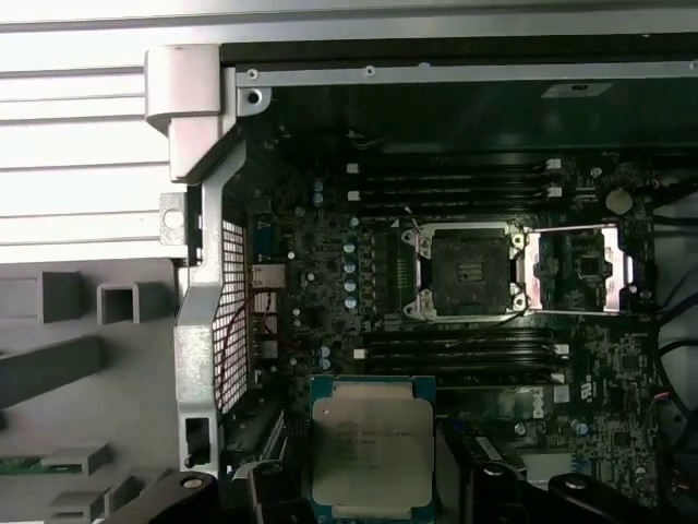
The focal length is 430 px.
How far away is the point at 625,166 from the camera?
32.9cm

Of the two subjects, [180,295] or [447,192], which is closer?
[447,192]

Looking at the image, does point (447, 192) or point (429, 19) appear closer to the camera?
point (447, 192)

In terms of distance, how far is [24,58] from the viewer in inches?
13.99

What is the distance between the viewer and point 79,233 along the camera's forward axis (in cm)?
35.4

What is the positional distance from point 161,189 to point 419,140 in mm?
210

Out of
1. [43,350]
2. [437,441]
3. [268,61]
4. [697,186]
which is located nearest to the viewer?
[437,441]

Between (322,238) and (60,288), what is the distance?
203 mm

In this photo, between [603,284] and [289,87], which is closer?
[289,87]

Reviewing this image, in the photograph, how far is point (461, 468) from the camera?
11.5 cm

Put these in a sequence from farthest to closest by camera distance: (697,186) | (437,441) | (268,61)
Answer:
(697,186) > (268,61) > (437,441)

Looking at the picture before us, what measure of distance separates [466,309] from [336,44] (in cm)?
21.6

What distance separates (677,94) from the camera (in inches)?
8.20

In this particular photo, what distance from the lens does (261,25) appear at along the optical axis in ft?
1.161

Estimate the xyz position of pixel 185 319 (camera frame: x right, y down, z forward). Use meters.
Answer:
(-0.068, 0.022, 0.182)

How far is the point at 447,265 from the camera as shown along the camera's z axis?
32.8 centimetres

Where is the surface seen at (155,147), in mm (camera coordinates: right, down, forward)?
(-157, -98, 354)

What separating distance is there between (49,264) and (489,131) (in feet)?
1.156

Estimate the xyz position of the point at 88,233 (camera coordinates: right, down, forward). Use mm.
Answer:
(-213, -28, 354)

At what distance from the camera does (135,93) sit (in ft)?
1.165

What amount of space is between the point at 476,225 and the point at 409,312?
3.27 inches

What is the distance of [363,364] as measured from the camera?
0.327 metres

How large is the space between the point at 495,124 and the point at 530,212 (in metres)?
0.092
